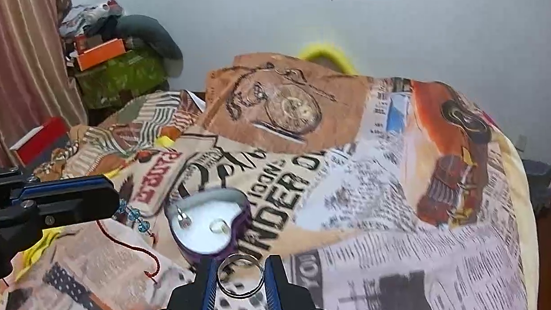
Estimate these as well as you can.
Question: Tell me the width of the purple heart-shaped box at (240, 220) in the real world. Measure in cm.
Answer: 9.5 centimeters

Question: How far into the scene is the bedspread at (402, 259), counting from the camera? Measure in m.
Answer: 0.239 meters

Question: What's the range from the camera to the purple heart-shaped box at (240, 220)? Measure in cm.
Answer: 31.8 centimeters

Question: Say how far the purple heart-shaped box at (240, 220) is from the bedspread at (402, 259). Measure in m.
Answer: 0.184 meters

